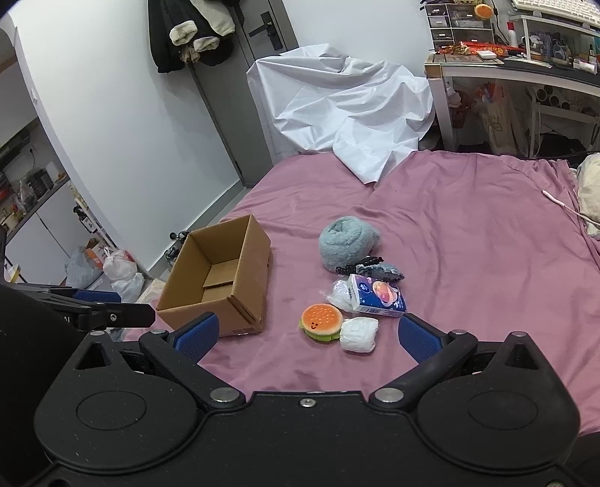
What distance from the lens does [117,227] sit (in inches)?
49.08

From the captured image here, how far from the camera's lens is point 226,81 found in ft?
4.476

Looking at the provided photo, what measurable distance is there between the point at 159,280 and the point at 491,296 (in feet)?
5.015

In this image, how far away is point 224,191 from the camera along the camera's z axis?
1.830m

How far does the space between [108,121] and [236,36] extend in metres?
0.792

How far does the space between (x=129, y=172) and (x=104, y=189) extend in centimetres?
17.0

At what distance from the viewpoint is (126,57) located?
1.003m

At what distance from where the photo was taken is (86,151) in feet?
3.293

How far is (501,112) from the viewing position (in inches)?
27.18

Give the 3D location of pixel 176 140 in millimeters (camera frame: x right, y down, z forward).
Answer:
(-771, -637, 1445)

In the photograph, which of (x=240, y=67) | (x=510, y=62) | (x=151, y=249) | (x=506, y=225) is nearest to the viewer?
(x=506, y=225)

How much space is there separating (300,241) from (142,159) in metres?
1.248

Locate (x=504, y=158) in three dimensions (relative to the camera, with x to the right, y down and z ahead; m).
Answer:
(0.470, -0.212, 0.521)

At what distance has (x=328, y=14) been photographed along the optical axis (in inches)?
33.90

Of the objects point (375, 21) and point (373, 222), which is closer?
point (373, 222)

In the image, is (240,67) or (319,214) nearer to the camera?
(319,214)

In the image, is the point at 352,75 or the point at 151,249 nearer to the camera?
the point at 352,75

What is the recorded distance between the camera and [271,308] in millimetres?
451

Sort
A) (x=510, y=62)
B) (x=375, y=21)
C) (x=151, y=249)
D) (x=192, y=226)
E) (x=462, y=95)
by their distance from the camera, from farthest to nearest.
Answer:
(x=192, y=226) → (x=151, y=249) → (x=375, y=21) → (x=462, y=95) → (x=510, y=62)

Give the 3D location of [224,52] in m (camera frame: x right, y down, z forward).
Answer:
(-0.430, -1.010, 1.146)

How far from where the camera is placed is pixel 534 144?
685 millimetres

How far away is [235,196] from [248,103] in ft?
2.210
